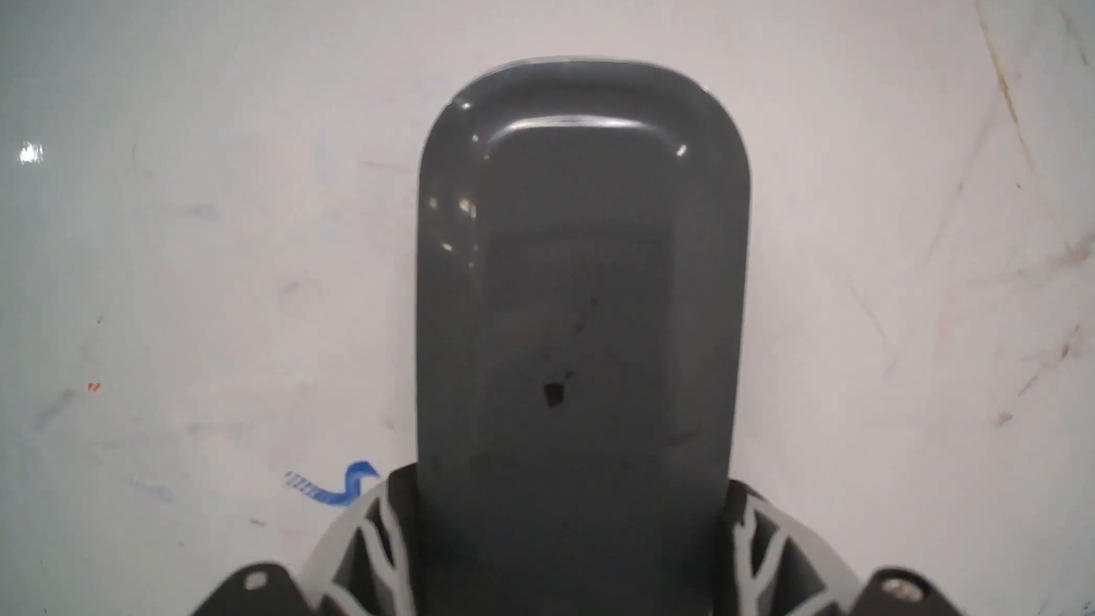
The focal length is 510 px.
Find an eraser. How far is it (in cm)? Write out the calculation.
Pixel: (579, 366)
Edges: (415, 372), (737, 383)
Size in pixels = sqrt((737 - 415)^2 + (383 - 372)^2) = 322 px
Actual size: about 6.2 cm
Depth = focal length * actual size / size in pixels = 510 * 6.2 / 322 = 9.8 cm
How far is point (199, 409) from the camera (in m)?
0.11
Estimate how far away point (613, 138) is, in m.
0.09
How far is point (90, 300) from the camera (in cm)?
10.7
